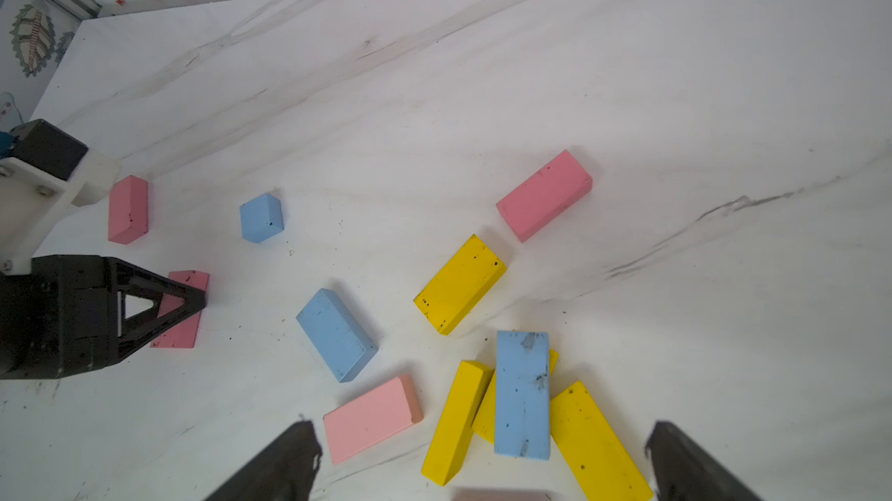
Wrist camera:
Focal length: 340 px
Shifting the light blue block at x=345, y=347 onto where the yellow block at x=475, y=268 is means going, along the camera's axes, 9.0cm right, 5.1cm up and 0.9cm back.
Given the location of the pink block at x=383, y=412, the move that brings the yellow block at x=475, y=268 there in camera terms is 5.8cm left, 8.6cm down and 1.0cm back.
